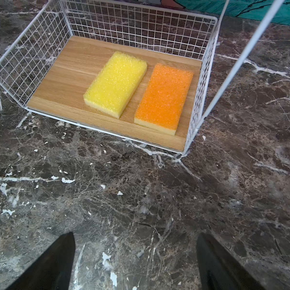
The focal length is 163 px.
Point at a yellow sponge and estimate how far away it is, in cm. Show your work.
Location: (115, 84)
Endpoints: (99, 72), (133, 93)
Size in pixels = √((133 - 99)² + (93 - 72)²) = 40 px
True size ≈ 7.3 cm
Distance from the camera = focal length × true size / size in pixels = 163 × 7.3 / 40 = 29.7 cm
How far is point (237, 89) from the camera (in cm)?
31.2
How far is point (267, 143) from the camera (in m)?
0.27
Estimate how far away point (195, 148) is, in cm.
27.0
